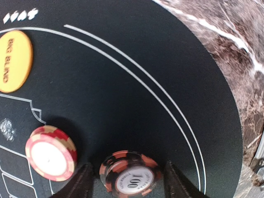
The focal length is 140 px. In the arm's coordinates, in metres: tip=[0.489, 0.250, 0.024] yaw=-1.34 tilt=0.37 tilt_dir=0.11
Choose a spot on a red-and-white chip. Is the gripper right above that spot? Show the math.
Red-and-white chip: at (50, 153)
Where the gripper would land: (128, 171)
Gap right in the picture ~ -0.054 m
Gap up in the picture ~ 0.017 m
Picture right, in the arm's axes = (cos(yaw), sin(yaw)) = (cos(-1.34), sin(-1.34)) = (0.229, -0.973)
Picture up, in the arm's axes = (-sin(yaw), cos(yaw)) = (0.973, 0.229)
Move = gap right * picture right + gap up * picture up = -0.054 * (0.229, -0.973) + 0.017 * (0.973, 0.229) = (0.004, 0.056) m
New position = tip + move = (0.489, 0.250) + (0.004, 0.056) = (0.493, 0.306) m
Distance to move = sqrt(0.004**2 + 0.056**2) = 0.056 m
Lined up (within 0.02 m)? 0.056 >= 0.02, so no
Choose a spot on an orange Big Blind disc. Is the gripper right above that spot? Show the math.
Orange Big Blind disc: at (14, 61)
Where the gripper would land: (128, 171)
Gap right in the picture ~ -0.087 m
Gap up in the picture ~ 0.081 m
Picture right, in the arm's axes = (cos(yaw), sin(yaw)) = (cos(-1.34), sin(-1.34)) = (0.229, -0.973)
Picture up, in the arm's axes = (-sin(yaw), cos(yaw)) = (0.973, 0.229)
Move = gap right * picture right + gap up * picture up = -0.087 * (0.229, -0.973) + 0.081 * (0.973, 0.229) = (0.059, 0.103) m
New position = tip + move = (0.489, 0.250) + (0.059, 0.103) = (0.548, 0.353) m
Distance to move = sqrt(0.059**2 + 0.103**2) = 0.119 m
Lined up (within 0.02 m)? 0.119 >= 0.02, so no
